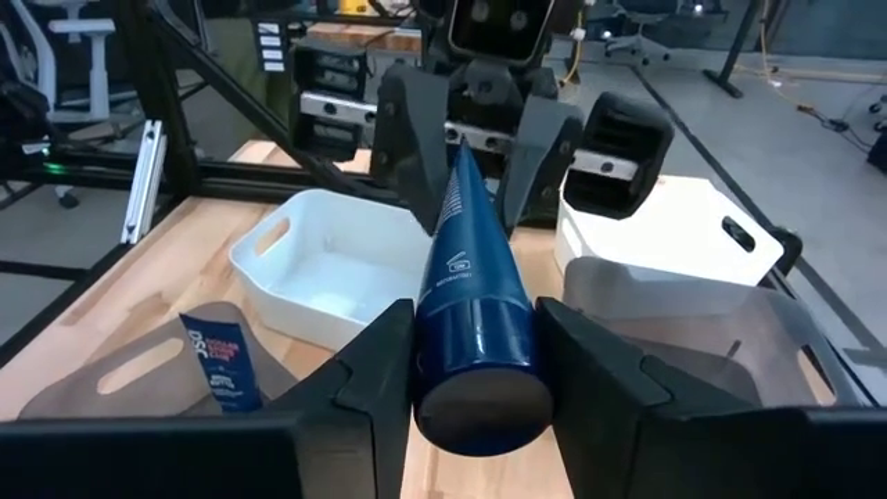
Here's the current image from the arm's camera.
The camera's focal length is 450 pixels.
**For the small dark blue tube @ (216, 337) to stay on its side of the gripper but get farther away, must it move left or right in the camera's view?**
left

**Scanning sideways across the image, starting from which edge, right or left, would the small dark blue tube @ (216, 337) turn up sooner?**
left

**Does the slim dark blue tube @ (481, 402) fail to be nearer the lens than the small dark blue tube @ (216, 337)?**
no

